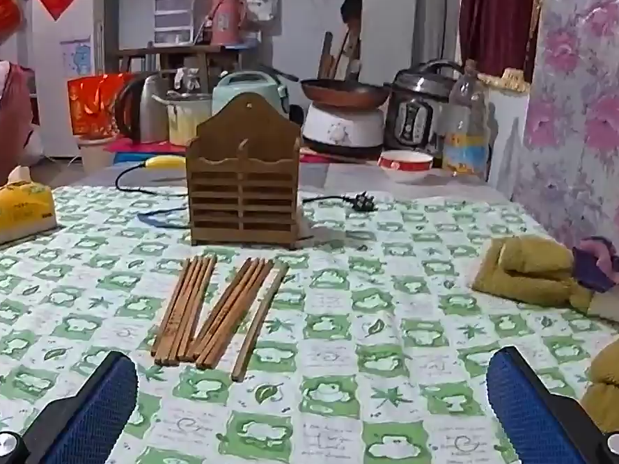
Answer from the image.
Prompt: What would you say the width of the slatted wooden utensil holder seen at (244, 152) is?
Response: 143 millimetres, roughly.

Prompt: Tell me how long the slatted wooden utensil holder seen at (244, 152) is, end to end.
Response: About 202 millimetres.

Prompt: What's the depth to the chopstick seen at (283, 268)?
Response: Depth: 492 millimetres.

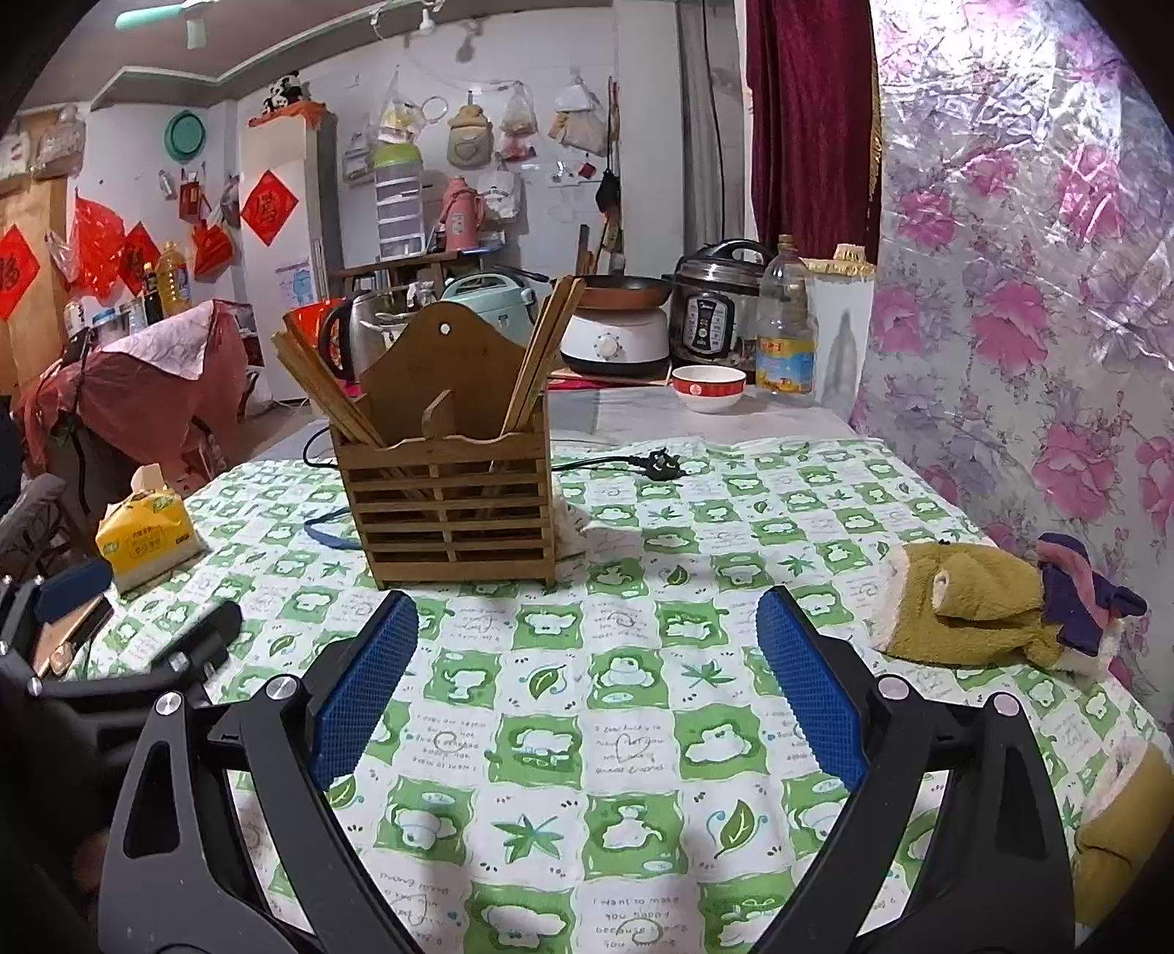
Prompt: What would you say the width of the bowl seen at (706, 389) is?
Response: 110 millimetres, roughly.

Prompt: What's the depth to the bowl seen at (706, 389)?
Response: Depth: 660 millimetres.

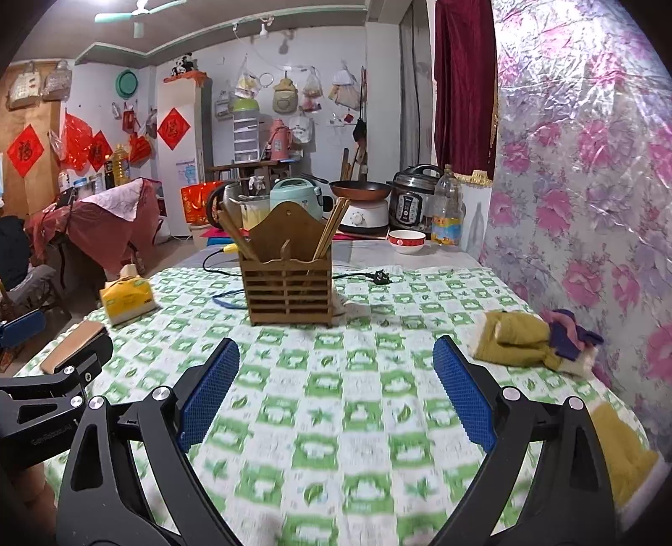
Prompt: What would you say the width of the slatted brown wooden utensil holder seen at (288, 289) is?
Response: 143 millimetres, roughly.

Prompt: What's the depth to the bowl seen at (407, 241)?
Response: Depth: 769 millimetres.

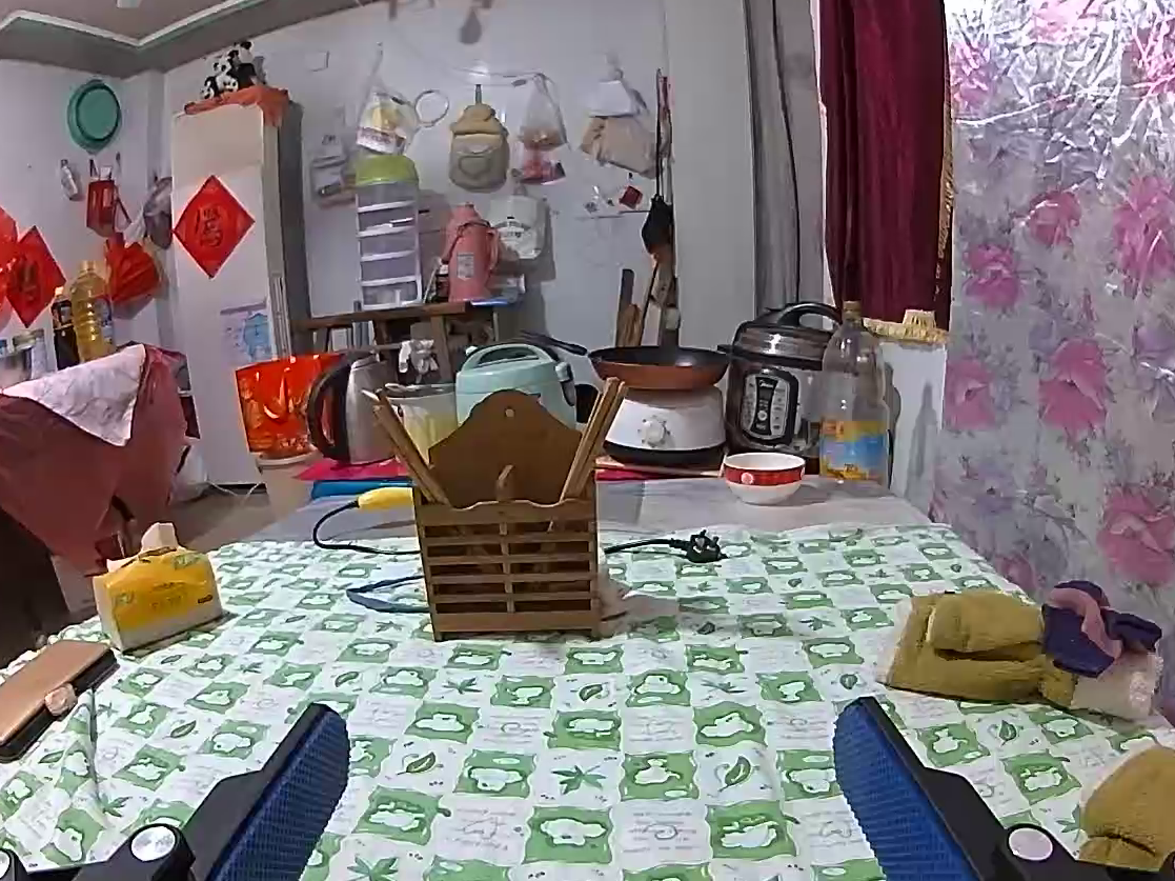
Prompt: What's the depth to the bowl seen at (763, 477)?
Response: Depth: 880 millimetres.

